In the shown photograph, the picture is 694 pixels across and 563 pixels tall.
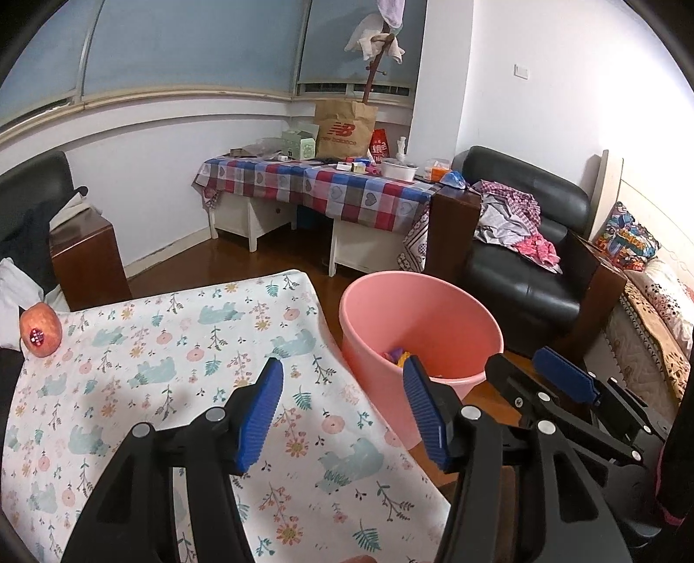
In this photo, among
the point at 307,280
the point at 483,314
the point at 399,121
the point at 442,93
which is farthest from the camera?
the point at 399,121

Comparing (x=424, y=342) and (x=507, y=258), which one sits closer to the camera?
(x=424, y=342)

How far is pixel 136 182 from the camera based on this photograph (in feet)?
3.274

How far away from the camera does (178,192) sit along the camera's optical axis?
127.7cm

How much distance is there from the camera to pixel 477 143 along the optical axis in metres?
1.320

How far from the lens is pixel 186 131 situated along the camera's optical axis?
113.8cm

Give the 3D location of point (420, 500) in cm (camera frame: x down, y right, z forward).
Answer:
(17.9, 6.1, 16.1)

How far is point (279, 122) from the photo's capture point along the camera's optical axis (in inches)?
69.94

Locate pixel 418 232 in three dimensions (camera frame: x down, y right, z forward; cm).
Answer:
(-18.7, 27.0, 98.9)

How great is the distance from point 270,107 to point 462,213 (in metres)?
1.551

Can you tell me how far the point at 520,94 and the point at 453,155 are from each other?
63.3cm

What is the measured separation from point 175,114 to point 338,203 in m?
1.020

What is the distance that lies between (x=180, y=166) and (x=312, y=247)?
0.957 m

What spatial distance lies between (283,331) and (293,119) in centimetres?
205.3

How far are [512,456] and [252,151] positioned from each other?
1627 mm

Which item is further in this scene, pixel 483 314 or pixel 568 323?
pixel 568 323

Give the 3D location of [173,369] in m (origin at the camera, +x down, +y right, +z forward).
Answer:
(0.099, -0.201, 0.253)

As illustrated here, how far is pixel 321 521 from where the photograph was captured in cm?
14.8

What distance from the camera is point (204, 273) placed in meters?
1.283

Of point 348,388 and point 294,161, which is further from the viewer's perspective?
point 294,161

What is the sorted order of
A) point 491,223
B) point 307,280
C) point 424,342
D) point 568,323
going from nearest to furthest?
1. point 307,280
2. point 424,342
3. point 568,323
4. point 491,223

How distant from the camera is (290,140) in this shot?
4.444ft

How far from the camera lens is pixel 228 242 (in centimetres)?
159.6
